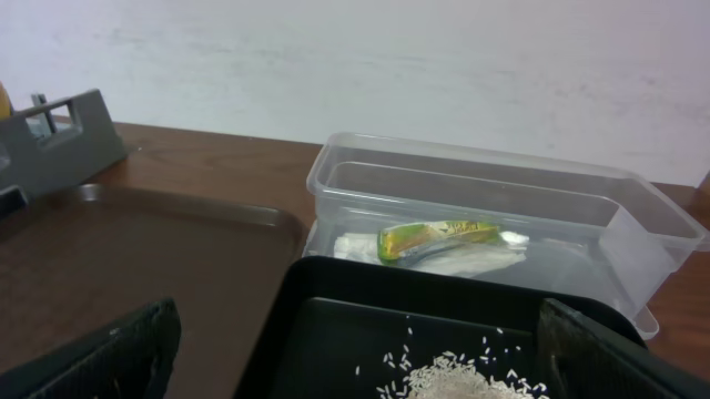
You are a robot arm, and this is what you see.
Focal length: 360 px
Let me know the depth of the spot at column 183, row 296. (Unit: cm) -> 30.6 centimeters
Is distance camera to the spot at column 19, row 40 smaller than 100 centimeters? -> yes
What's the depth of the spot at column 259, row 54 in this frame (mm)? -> 553 millimeters
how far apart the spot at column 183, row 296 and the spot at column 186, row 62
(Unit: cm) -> 41.4 centimeters
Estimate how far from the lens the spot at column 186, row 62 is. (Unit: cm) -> 56.8 centimeters
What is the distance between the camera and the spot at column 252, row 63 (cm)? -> 56.1 centimeters
